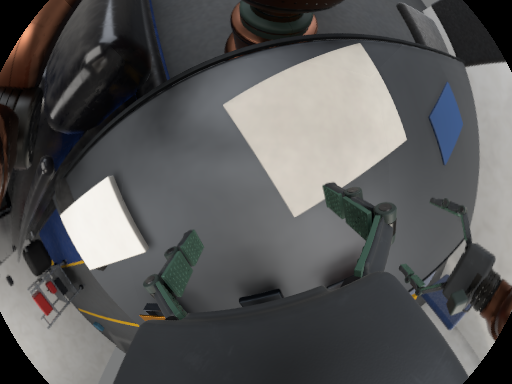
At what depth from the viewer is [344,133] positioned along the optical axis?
0.314m

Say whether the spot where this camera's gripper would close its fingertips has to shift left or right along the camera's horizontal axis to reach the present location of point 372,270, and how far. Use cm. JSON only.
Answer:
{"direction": "right", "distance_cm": 4.7}

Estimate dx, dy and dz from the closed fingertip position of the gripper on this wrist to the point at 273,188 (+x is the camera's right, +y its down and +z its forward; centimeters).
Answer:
(3.2, -3.4, 18.1)

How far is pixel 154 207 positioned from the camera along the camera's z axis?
35.7cm

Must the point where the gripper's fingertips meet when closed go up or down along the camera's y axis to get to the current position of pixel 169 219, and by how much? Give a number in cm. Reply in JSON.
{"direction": "down", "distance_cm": 3.8}

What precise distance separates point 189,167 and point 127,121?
205mm

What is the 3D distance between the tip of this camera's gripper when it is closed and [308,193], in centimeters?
21.3

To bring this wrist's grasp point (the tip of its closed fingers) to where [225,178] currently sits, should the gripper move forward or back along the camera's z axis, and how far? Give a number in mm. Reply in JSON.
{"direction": "forward", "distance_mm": 173}

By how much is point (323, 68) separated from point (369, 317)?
0.399m

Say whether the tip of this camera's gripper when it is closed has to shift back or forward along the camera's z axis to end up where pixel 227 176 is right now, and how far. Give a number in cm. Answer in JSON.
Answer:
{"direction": "forward", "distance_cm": 17.2}

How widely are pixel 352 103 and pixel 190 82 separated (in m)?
0.347

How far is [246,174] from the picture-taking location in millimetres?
340

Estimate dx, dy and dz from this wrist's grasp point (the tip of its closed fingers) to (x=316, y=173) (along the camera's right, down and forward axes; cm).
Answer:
(12.2, -6.6, 17.0)

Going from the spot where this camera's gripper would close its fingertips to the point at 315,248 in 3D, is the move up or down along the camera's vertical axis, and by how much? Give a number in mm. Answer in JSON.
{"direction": "down", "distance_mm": 115}

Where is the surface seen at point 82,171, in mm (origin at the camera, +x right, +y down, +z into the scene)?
(-532, -63, 324)

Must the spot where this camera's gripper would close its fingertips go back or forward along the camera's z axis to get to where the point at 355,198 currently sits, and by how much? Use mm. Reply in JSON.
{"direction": "back", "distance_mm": 58}

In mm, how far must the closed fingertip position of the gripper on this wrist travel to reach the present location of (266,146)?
193

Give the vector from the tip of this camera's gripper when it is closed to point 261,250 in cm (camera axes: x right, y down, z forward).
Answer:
(0.9, 11.3, 22.3)

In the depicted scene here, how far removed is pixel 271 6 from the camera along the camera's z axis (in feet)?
0.819

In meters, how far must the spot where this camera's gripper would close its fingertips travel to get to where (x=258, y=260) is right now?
0.273
